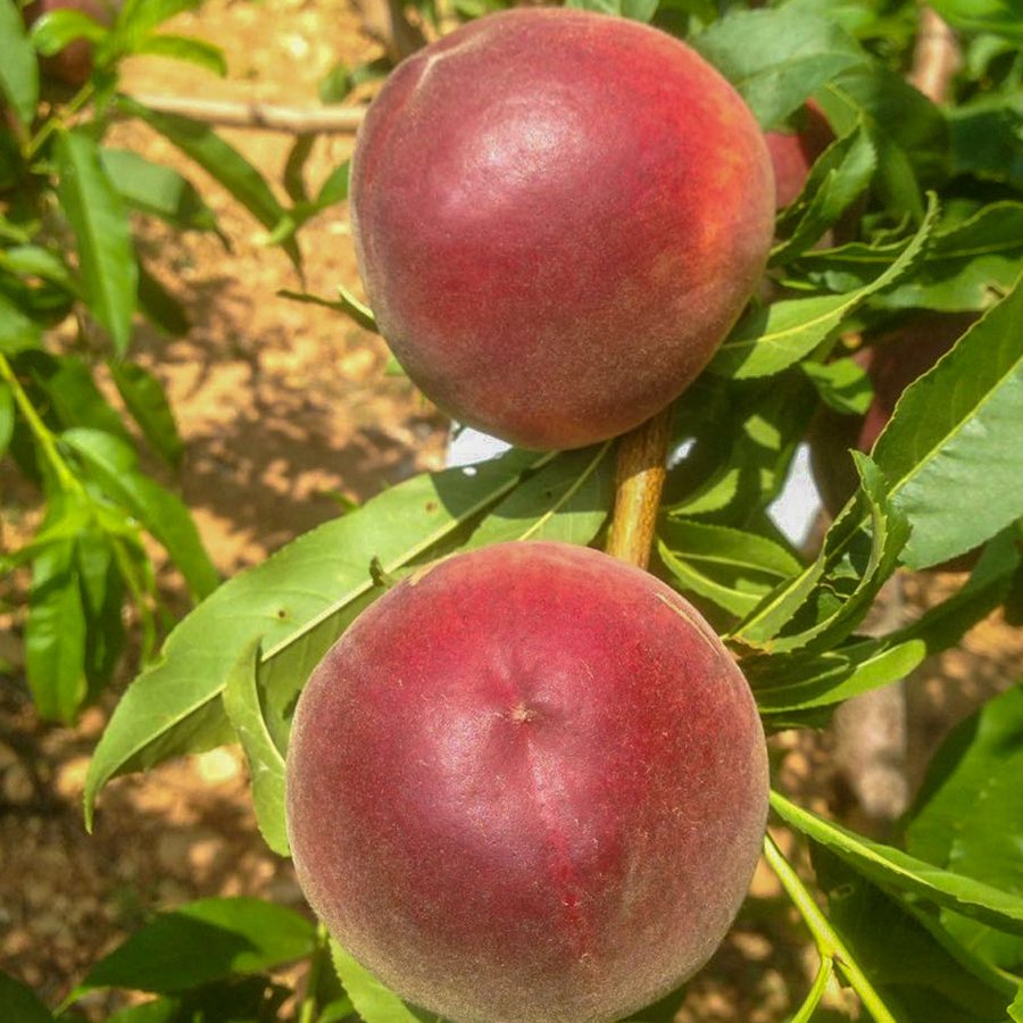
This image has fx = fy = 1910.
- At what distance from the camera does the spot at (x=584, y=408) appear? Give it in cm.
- Seen from the camera, the spot at (x=584, y=408) lies at a depth of 32.3 cm.
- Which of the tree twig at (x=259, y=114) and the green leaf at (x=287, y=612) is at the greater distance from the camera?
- Of the tree twig at (x=259, y=114) and the green leaf at (x=287, y=612), the more remote from the camera is the tree twig.
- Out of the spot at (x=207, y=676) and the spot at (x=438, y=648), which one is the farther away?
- Measured from the camera, the farther of the spot at (x=207, y=676) and the spot at (x=438, y=648) is the spot at (x=207, y=676).
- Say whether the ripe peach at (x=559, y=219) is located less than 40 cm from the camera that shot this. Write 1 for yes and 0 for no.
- 1
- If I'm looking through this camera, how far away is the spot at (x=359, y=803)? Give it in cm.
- The distance from the camera to the spot at (x=359, y=803) comes out to 28.4 cm.
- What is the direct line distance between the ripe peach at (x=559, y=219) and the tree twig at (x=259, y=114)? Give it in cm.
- The actual distance between the ripe peach at (x=559, y=219) and the tree twig at (x=259, y=114) is close to 22.2 cm.
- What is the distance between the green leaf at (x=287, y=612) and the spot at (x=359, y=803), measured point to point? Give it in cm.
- The green leaf at (x=287, y=612) and the spot at (x=359, y=803) sit about 6.7 cm from each other.
